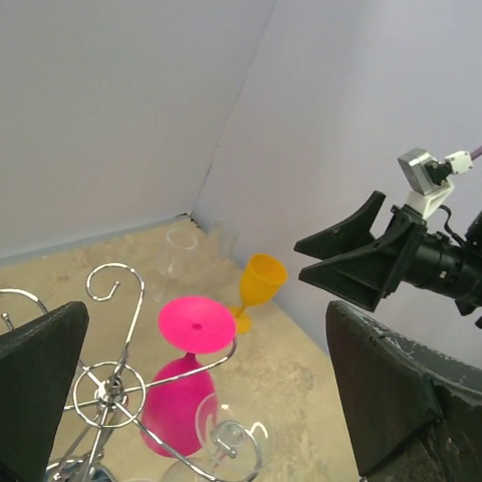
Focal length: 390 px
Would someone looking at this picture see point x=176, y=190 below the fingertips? no
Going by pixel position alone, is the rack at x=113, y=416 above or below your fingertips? below
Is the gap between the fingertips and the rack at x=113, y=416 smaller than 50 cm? yes
